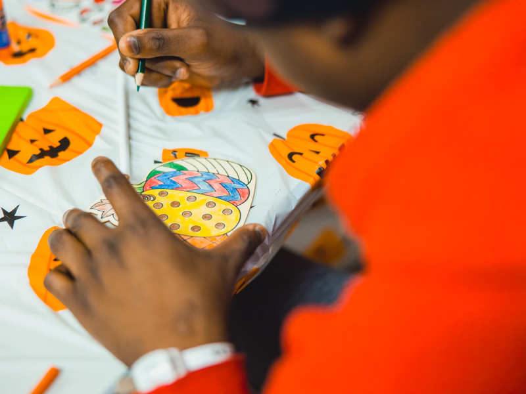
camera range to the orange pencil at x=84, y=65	61.8 centimeters
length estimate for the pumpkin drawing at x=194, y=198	13.8 centimeters
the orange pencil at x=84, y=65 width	0.7 centimeters
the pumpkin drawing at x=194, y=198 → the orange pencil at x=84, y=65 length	24.6 centimeters
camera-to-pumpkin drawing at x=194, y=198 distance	47.4 centimeters
